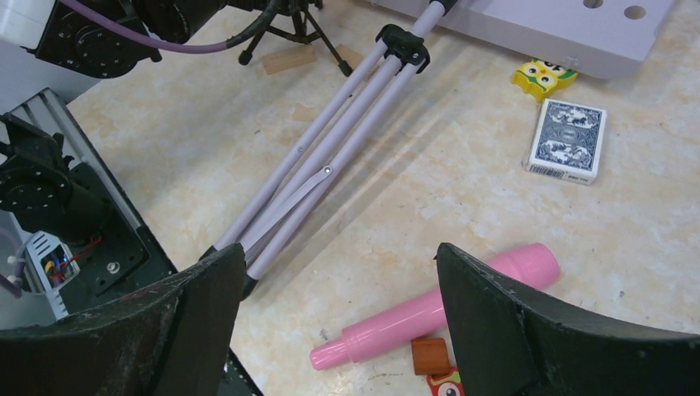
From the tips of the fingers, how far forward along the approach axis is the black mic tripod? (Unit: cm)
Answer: Roughly 41.5 centimetres
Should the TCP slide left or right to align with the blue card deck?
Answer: Right
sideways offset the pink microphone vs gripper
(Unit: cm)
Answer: Right: 5.7 centimetres
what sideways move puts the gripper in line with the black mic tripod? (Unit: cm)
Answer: Left: 6.3 centimetres
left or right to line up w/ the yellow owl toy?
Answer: Right
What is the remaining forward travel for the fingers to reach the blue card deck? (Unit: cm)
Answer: Roughly 21.1 centimetres
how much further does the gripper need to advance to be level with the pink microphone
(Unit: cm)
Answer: Roughly 4.1 centimetres
